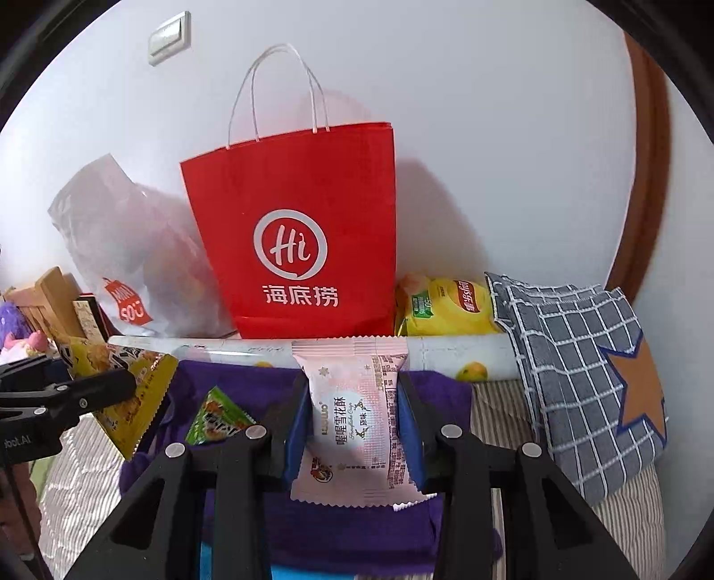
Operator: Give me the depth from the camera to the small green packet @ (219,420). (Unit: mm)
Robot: 243 millimetres
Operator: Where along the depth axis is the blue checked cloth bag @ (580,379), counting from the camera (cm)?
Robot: 24.0 centimetres
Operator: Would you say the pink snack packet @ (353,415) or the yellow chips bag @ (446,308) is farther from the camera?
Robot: The yellow chips bag
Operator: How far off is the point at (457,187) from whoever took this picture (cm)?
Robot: 32.8 centimetres
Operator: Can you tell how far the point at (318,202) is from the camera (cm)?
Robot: 24.5 centimetres
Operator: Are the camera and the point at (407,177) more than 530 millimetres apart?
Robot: No
